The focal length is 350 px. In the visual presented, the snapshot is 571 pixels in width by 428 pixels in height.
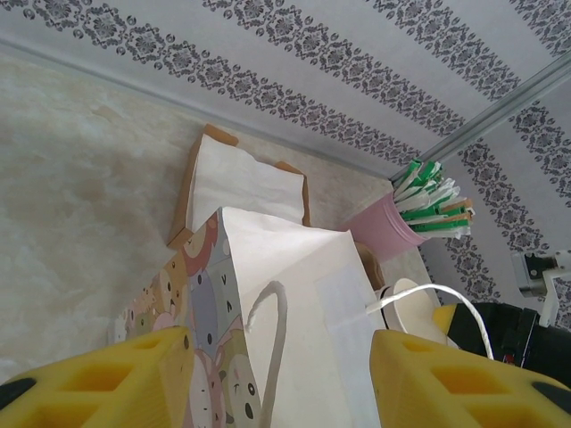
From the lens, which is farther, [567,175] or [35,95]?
[567,175]

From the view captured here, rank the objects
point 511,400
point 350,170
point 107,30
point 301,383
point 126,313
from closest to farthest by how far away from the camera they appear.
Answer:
point 511,400, point 301,383, point 126,313, point 107,30, point 350,170

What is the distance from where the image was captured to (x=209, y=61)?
23.41 inches

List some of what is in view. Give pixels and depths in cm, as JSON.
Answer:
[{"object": "bag", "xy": [303, 294], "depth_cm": 27.5}]

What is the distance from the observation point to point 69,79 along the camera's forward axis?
516 millimetres

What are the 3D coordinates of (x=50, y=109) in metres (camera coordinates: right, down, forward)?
(-0.313, -0.147, 0.474)

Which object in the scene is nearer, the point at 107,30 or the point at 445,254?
the point at 107,30

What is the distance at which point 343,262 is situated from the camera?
0.872ft

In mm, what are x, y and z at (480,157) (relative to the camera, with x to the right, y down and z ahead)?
(501, -149, 869)

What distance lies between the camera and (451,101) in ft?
2.619

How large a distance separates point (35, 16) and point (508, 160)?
0.948 meters

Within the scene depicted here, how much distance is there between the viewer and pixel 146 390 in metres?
0.065

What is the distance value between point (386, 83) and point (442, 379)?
0.743 meters

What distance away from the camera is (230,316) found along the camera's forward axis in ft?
0.602

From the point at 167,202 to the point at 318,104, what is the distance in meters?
0.396

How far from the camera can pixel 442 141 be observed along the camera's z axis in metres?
0.928

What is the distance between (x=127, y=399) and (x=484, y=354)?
0.375m

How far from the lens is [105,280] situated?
0.408 m
